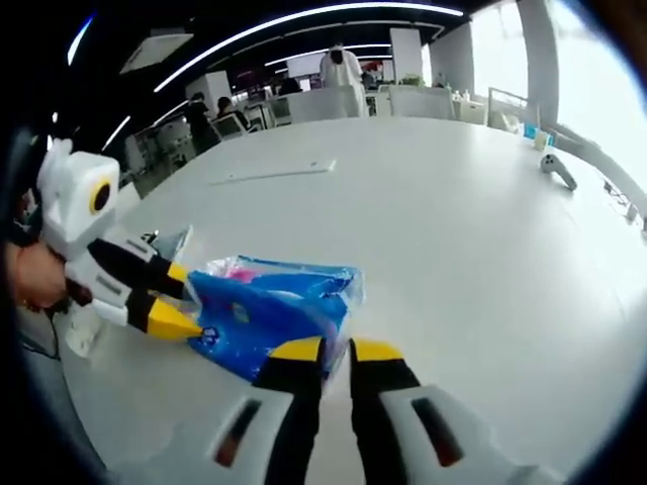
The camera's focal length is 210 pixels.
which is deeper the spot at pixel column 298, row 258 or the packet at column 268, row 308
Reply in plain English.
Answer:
The spot at pixel column 298, row 258.
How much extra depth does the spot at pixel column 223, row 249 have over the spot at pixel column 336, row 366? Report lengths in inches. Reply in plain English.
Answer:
Just about 4.6 in.
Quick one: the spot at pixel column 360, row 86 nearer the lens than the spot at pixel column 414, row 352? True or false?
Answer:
False.
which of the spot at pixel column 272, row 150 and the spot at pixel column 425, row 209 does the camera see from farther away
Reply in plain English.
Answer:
The spot at pixel column 272, row 150 is the farther one.
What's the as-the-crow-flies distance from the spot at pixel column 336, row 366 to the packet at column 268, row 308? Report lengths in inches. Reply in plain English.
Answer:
approx 2.4 in
